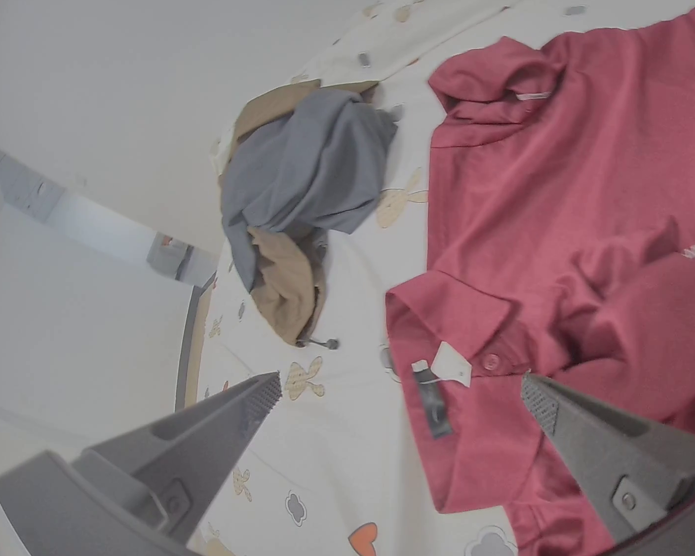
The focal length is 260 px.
Question: Okay, the spot at (212, 232) versus the spot at (513, 435): which one's closer to the camera?
a. the spot at (212, 232)
b. the spot at (513, 435)
Answer: b. the spot at (513, 435)

Question: Compare the spot at (237, 299) with the spot at (585, 164): which one is closer to the camera?
a. the spot at (237, 299)
b. the spot at (585, 164)
Answer: b. the spot at (585, 164)

Question: Which one is closer up, the spot at (358, 28) or the spot at (199, 171)?
a. the spot at (358, 28)
b. the spot at (199, 171)
Answer: a. the spot at (358, 28)

